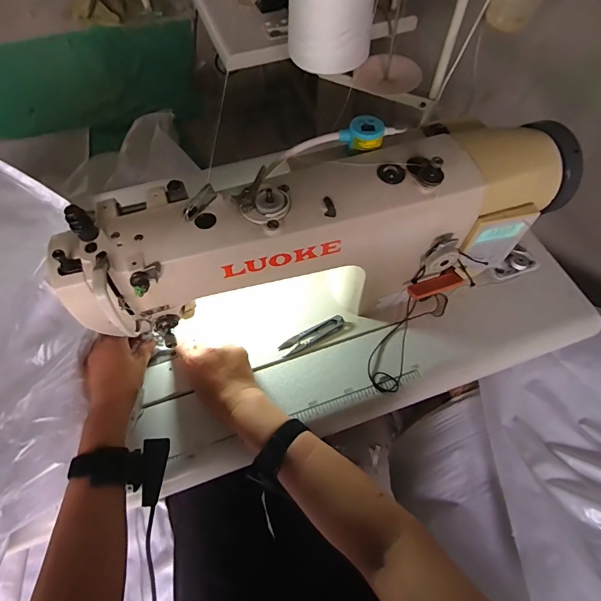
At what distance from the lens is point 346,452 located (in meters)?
1.22

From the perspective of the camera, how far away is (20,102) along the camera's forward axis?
6.777ft

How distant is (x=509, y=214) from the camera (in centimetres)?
44.8

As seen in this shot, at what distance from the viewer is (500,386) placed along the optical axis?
2.313 ft

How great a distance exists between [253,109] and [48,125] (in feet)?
3.58

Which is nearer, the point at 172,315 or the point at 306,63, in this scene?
the point at 172,315

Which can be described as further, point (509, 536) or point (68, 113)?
point (68, 113)

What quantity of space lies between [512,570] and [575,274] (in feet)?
2.08

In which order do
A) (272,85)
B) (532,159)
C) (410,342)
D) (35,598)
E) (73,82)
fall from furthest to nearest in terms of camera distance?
1. (73,82)
2. (272,85)
3. (410,342)
4. (532,159)
5. (35,598)

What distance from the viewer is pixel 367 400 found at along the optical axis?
20.13 inches

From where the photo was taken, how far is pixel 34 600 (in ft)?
1.06

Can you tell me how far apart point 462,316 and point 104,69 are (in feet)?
8.73

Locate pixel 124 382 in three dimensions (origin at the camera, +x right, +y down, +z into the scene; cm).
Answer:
(-21.3, 10.0, 45.7)

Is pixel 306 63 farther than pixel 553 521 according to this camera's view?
Yes

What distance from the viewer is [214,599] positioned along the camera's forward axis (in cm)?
53.6

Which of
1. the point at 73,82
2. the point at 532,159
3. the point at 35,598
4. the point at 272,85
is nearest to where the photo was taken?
the point at 35,598

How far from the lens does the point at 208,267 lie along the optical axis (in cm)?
37.2

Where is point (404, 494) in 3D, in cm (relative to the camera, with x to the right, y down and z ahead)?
(20.1, 37.4, 72.7)

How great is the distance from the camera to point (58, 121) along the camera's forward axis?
2.02 m

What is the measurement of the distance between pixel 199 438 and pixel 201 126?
2.19m

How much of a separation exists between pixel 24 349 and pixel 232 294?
0.32 metres

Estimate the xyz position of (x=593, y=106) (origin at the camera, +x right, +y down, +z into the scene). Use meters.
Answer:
(0.544, -0.361, 0.701)

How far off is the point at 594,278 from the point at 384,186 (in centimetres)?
71.0
